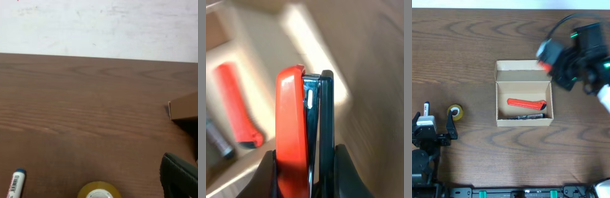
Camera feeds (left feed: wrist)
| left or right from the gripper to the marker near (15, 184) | Left. |
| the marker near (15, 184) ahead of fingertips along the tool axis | 0.081 metres. |
